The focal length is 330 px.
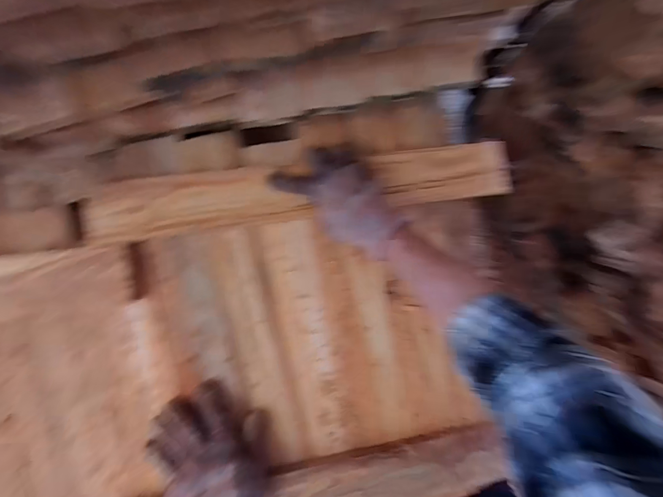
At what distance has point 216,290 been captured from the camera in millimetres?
419

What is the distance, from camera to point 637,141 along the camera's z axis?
1.509 feet

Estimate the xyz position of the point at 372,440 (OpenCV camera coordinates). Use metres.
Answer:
(0.057, 0.263, 0.443)

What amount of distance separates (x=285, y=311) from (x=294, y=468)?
0.682ft

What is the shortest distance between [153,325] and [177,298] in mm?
44

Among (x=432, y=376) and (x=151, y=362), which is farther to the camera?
(x=432, y=376)

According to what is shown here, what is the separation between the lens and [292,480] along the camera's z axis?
417mm

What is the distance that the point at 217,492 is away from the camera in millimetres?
364

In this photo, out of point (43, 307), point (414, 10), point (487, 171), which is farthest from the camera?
point (487, 171)

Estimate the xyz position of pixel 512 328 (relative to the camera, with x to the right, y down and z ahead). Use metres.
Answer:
(0.136, 0.061, 0.245)

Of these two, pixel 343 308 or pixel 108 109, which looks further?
pixel 343 308

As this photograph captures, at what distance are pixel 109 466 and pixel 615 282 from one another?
844 millimetres

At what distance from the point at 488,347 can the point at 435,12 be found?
29.7 centimetres

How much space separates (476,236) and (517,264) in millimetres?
136

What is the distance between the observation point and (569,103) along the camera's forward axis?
0.485m

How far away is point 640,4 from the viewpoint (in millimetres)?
354

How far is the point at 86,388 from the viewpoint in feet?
1.290

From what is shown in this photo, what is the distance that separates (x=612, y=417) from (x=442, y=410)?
1.040 feet

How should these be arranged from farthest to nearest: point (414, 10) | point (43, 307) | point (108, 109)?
1. point (43, 307)
2. point (108, 109)
3. point (414, 10)

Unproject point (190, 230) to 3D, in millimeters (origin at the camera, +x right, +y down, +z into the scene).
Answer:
(-175, -22, 404)

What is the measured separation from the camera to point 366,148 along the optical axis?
46.4 centimetres

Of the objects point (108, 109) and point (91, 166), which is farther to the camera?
point (91, 166)

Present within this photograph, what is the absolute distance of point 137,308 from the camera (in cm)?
40.2
